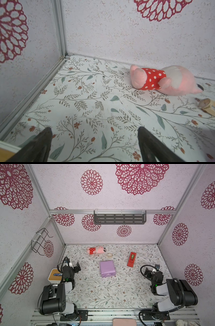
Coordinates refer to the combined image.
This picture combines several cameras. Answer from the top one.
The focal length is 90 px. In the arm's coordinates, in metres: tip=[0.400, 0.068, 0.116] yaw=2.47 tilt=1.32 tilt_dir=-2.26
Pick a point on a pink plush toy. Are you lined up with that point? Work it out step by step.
Pink plush toy: pixel (163, 79)
Going straight down, the gripper lands at: (91, 159)
Error right in the image: about 0.193 m
Error up in the image: about 0.149 m
Image right, in the arm's axes = (cos(yaw), sin(yaw)) = (cos(2.47), sin(2.47)) = (-0.783, 0.622)
Image up, in the arm's axes = (-sin(yaw), cos(yaw)) = (-0.622, -0.783)
Move = error right * image right + error up * image up = 0.193 * (-0.783, 0.622) + 0.149 * (-0.622, -0.783) = (-0.244, 0.003) m
Goal = tip + move = (0.400, 0.068) + (-0.244, 0.003) = (0.156, 0.071) m
Length of the move = sqrt((-0.244)^2 + 0.003^2) = 0.244 m
Lined up (within 0.02 m)? 0.244 >= 0.02, so no
